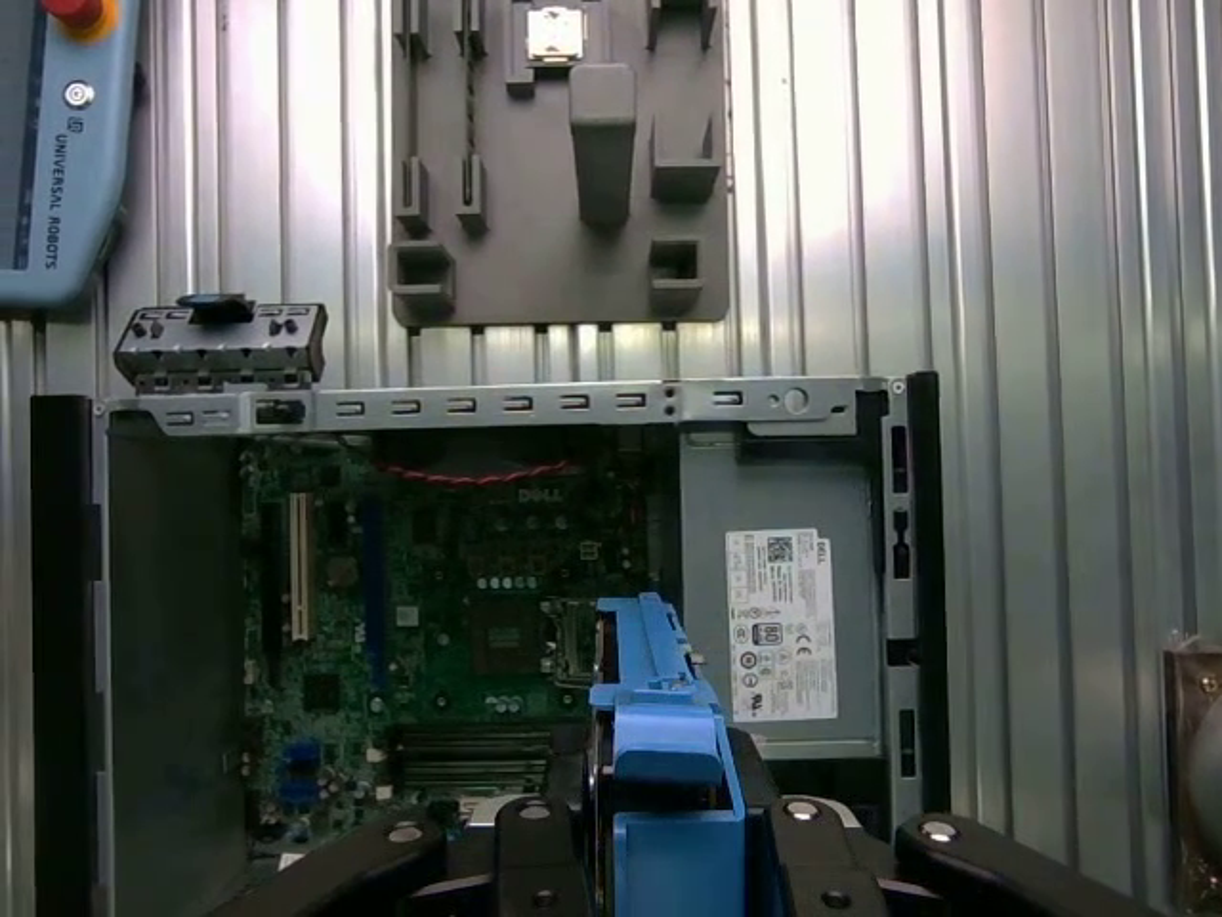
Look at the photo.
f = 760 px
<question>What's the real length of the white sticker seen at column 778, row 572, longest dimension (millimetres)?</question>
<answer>77 millimetres</answer>
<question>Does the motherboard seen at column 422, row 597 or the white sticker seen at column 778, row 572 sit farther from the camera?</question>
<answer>the motherboard</answer>
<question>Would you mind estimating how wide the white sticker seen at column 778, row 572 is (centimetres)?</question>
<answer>4.2 centimetres</answer>
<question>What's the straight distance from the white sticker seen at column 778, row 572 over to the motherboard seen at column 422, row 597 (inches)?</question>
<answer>9.1 inches</answer>
